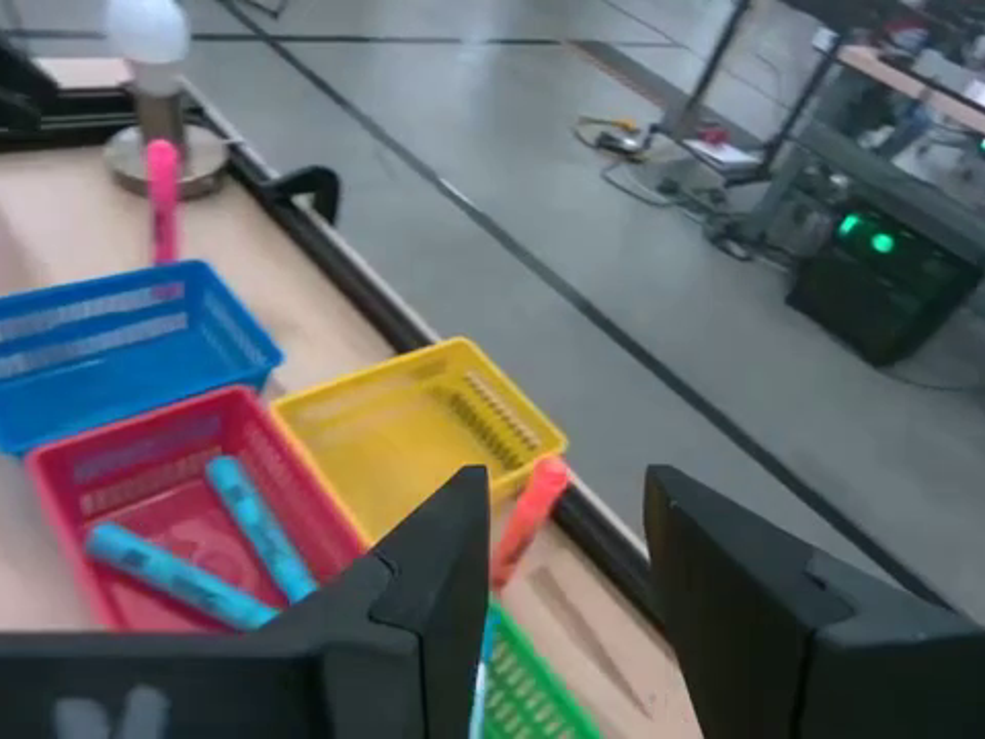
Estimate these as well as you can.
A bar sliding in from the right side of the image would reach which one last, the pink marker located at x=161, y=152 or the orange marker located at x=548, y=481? The pink marker
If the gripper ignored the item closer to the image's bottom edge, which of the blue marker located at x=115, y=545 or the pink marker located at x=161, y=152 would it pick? The pink marker
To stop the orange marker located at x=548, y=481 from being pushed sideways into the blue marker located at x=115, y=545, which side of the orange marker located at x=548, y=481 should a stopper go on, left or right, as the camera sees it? Left
